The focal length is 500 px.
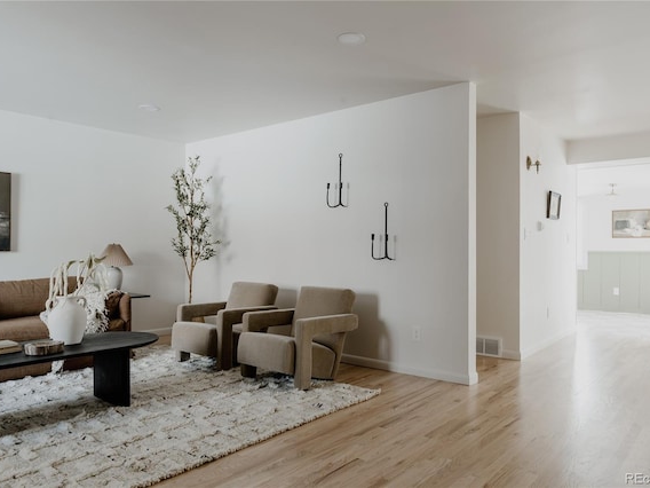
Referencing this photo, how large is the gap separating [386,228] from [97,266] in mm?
2463

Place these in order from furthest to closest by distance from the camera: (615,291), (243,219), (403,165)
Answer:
(615,291) > (243,219) > (403,165)

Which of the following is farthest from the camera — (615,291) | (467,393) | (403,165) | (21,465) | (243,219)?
(615,291)

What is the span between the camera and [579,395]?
3783 mm

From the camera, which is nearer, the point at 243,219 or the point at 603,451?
the point at 603,451

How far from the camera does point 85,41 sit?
3.40 meters

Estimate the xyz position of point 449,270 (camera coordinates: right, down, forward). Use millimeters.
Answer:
(1061, 230, 4261)

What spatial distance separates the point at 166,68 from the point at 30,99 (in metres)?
1.76

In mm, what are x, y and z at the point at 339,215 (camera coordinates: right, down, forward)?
(145, -283, 5049)

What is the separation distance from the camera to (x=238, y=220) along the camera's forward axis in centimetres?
607

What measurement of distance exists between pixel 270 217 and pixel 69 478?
3.66 m

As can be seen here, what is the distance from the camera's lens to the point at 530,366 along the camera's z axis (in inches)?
188

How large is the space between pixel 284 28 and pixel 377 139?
1.80 metres

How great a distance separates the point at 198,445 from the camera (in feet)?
9.11

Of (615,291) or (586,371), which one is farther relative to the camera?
(615,291)

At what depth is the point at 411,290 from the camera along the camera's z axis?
14.7 feet

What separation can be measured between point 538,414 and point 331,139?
314cm

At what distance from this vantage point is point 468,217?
4.16 meters

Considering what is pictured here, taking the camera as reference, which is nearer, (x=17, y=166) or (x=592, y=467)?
(x=592, y=467)

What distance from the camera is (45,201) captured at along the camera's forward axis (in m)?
5.48

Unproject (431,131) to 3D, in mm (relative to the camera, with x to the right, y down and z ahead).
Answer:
(936, -985, 4364)

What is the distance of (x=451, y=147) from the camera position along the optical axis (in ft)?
13.9

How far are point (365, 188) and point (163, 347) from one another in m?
2.81
